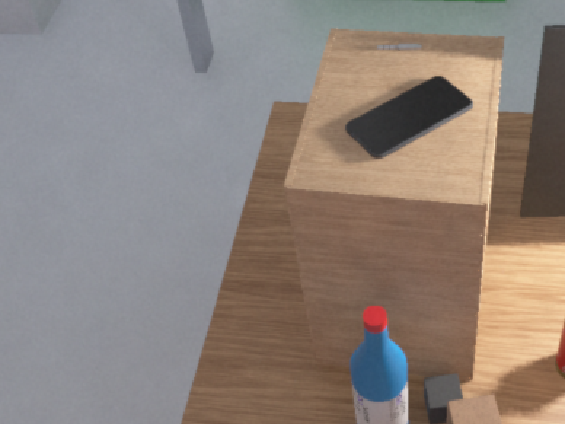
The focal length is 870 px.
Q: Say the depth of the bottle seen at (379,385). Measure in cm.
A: 113.9
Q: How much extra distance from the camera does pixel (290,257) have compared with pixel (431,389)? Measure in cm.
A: 26.1
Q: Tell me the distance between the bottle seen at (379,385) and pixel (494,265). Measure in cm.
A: 43.1
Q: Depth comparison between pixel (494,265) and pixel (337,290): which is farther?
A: pixel (494,265)
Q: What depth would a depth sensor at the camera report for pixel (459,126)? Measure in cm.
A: 111.8
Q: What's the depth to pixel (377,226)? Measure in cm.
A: 110.1
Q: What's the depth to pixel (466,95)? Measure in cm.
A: 114.3
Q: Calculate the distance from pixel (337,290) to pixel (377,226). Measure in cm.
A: 16.4
